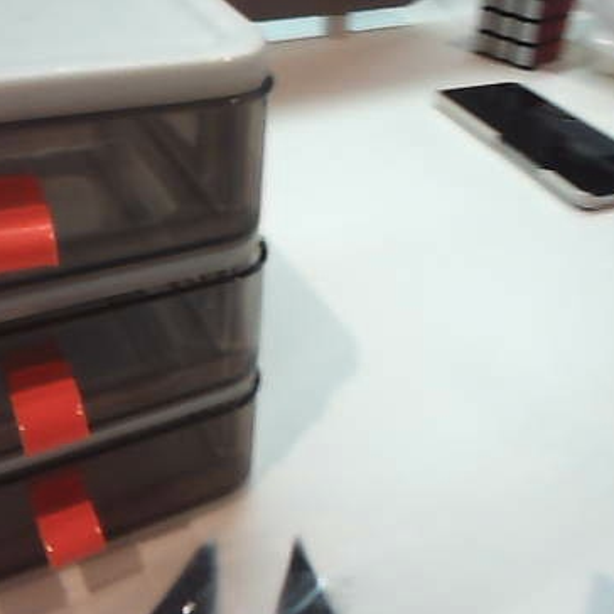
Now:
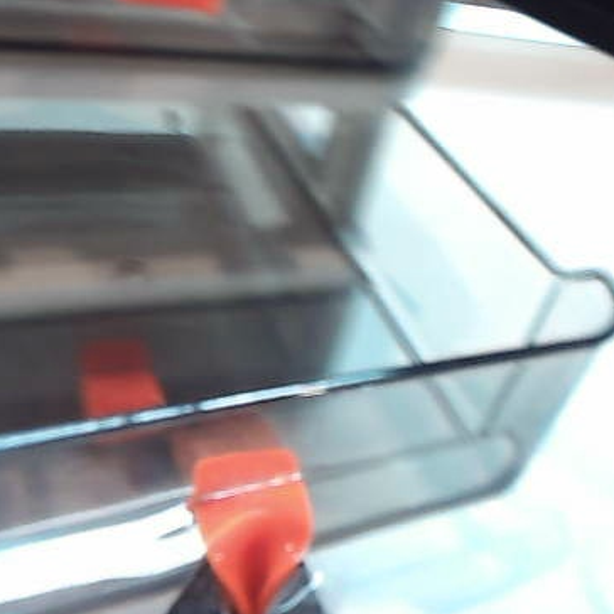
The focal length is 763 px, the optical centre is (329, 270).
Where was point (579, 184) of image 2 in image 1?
[350, 184]
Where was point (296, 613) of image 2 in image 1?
on the gripper
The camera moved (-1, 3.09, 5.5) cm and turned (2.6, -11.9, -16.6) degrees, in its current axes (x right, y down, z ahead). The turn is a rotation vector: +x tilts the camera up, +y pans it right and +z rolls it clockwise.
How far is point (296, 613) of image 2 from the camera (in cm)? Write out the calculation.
Same point in image 1: it moves with the camera, so can't triangulate
Depth ≈ 8.2 cm
